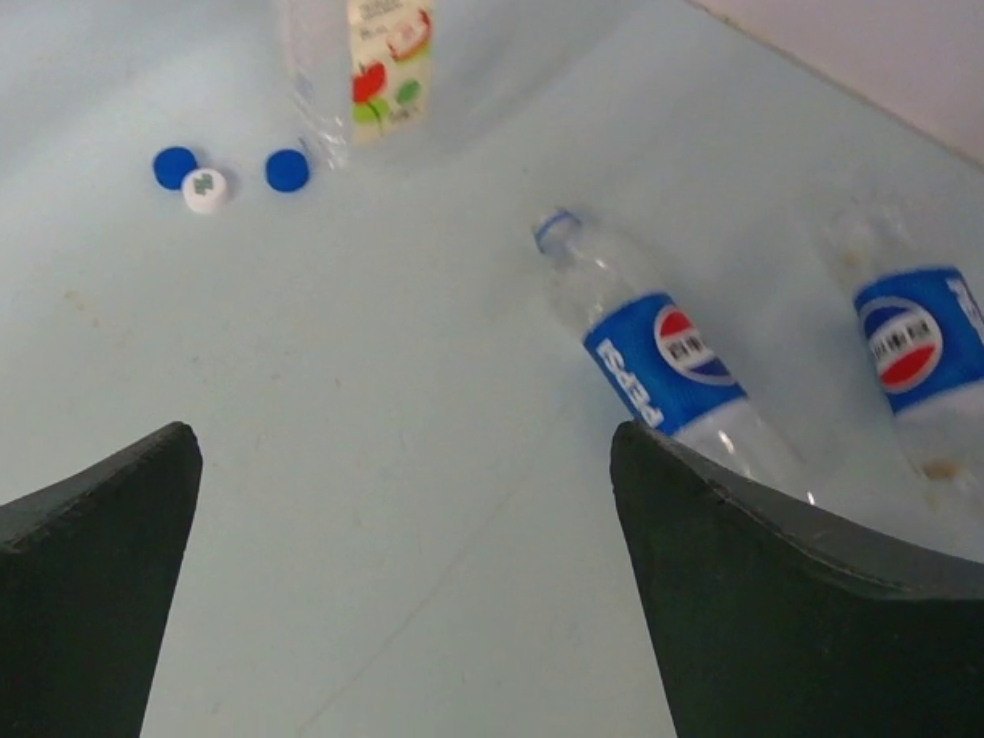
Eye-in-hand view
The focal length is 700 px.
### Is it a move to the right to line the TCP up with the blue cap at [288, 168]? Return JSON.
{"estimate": false}

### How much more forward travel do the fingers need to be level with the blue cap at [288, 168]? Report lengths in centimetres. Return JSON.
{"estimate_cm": 32.3}

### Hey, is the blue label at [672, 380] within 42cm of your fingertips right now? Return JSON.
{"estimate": true}

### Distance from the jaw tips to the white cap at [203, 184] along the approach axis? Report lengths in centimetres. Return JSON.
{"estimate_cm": 30.5}

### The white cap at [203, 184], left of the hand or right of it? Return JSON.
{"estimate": "left"}

